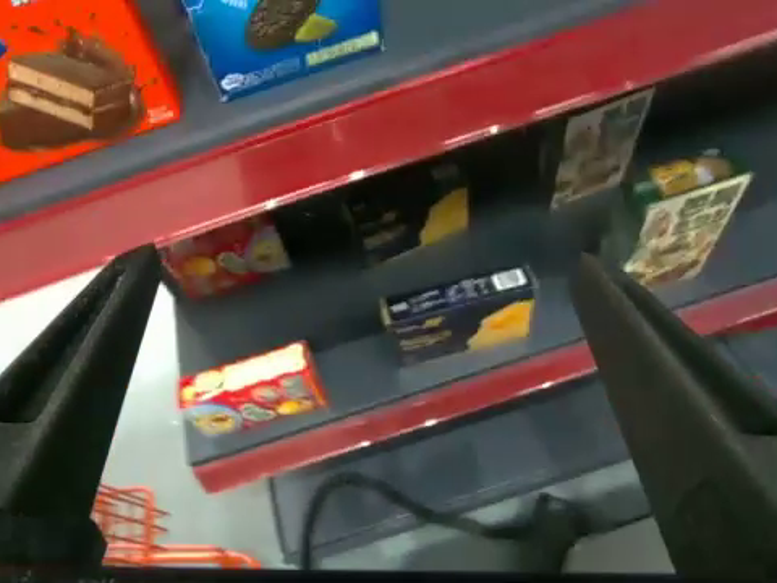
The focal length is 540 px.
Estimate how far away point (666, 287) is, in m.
0.64
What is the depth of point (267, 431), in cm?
62.9
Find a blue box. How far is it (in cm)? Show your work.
Location: (316, 33)
Opposite edges: (203, 50), (381, 50)
Size in the image = 381 - 203 = 178 px
Physical size: about 9.3 cm
Distance = focal length * physical size / size in the image = 540 * 9.3 / 178 = 28.2 cm
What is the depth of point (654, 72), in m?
0.29
